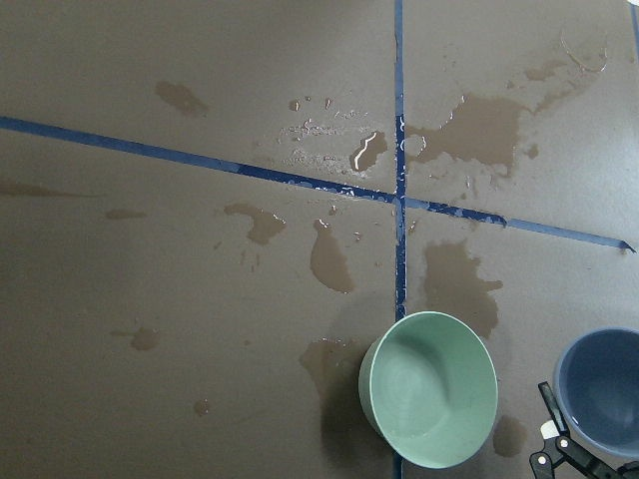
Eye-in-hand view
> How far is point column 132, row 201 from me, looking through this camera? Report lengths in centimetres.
Point column 132, row 201 sits 36.7 cm from the camera.
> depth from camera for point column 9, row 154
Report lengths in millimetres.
The camera sees point column 9, row 154 at a depth of 344 mm.
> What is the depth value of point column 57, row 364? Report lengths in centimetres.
Point column 57, row 364 has a depth from the camera of 32.1 cm.
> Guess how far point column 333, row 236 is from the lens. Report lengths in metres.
Along the camera's viewing axis, point column 333, row 236 is 0.422 m out.
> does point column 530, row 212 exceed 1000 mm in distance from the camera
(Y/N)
N
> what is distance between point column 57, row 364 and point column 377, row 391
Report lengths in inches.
The actual distance between point column 57, row 364 and point column 377, row 391 is close to 9.7 in.
